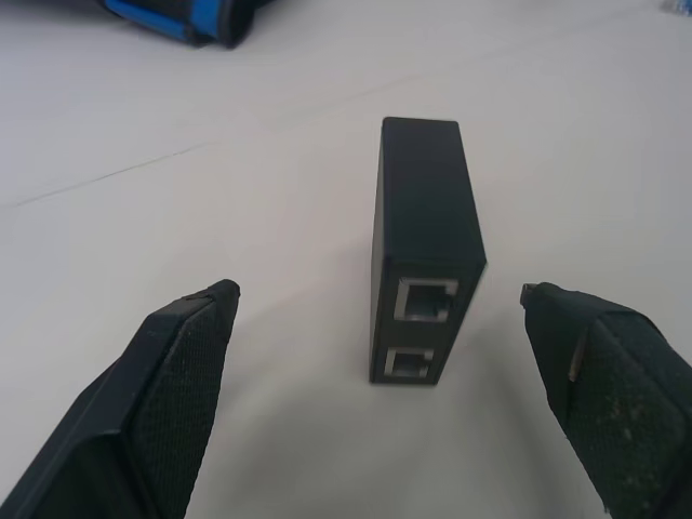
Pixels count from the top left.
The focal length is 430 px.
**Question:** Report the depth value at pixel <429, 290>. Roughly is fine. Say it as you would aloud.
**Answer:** Nine centimetres

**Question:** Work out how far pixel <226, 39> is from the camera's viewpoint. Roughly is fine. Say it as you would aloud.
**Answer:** Twenty-six centimetres

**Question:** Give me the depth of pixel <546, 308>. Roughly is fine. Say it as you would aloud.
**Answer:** Nine centimetres

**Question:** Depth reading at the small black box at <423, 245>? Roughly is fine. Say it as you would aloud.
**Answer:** Eight centimetres

